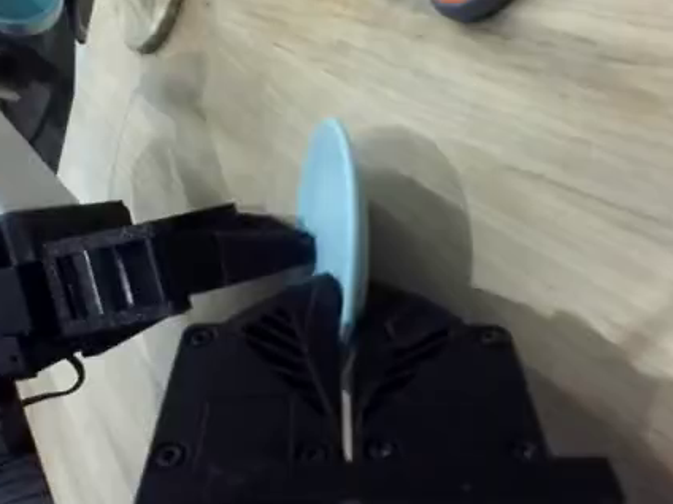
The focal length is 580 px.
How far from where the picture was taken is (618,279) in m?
0.169

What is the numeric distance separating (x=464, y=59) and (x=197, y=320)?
22.1 cm

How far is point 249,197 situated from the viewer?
0.316 metres

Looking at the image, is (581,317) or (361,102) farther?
(361,102)

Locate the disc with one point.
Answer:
[337, 232]

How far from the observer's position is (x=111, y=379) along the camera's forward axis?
1.467ft

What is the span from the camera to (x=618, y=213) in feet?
0.559

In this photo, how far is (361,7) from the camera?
257mm

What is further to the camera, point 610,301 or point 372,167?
point 372,167

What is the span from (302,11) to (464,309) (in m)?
0.174

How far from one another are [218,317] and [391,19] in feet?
0.614

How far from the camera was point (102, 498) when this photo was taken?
449 millimetres

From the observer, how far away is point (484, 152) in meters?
0.205

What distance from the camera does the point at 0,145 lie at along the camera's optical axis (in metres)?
0.279

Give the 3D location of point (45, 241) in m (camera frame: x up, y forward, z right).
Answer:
(0.004, 0.233, -0.116)

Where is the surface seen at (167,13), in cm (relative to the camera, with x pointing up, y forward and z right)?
(16.0, 38.8, -11.3)

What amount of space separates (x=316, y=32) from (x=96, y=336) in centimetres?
17.5
